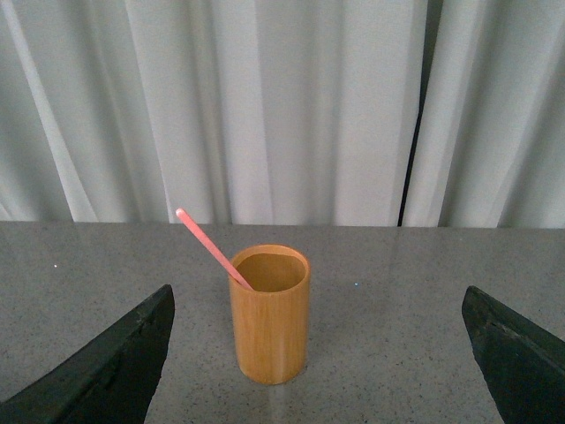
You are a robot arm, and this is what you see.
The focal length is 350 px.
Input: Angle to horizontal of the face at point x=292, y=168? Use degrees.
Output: 88 degrees
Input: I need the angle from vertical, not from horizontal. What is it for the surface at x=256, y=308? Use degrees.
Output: 1 degree
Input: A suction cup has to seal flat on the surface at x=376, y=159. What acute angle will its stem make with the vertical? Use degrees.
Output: 86 degrees
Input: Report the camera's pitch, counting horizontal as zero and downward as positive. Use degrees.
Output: 29 degrees
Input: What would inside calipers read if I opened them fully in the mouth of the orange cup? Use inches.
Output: 2.9 in
